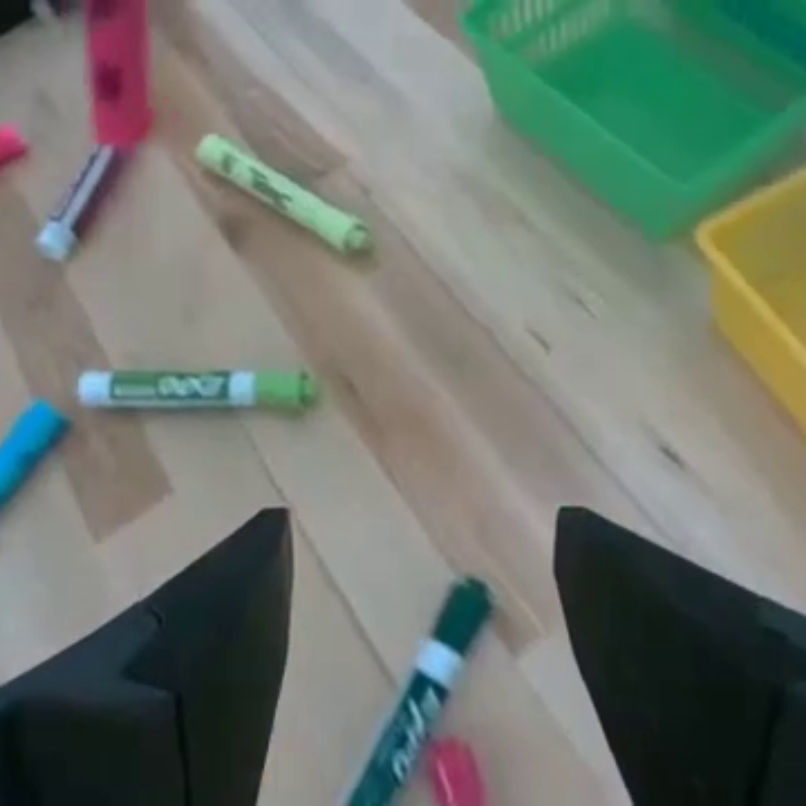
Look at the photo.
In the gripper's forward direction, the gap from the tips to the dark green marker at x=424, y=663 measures 12.9 centimetres.
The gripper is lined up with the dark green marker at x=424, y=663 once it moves 1.6 centimetres to the right and 13.3 centimetres down.
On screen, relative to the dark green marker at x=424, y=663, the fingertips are higher.
